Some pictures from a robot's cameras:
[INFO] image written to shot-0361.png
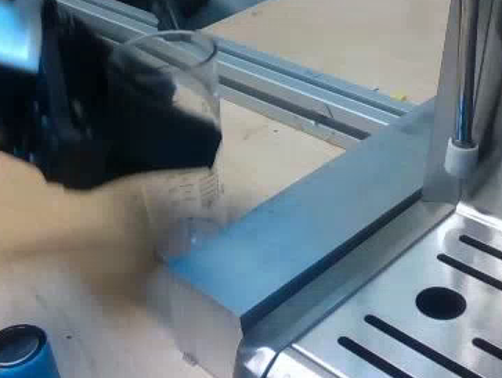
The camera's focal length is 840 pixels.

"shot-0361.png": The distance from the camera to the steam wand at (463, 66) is 332 mm.
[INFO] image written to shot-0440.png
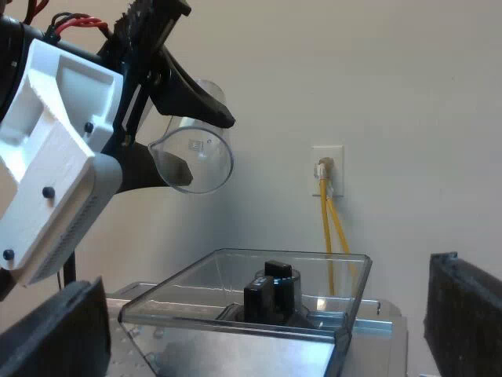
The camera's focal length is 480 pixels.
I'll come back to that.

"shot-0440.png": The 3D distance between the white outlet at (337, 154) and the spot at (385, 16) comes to 333 mm.
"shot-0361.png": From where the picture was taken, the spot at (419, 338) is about 312 mm away.
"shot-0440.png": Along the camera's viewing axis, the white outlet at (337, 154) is 1184 mm out.
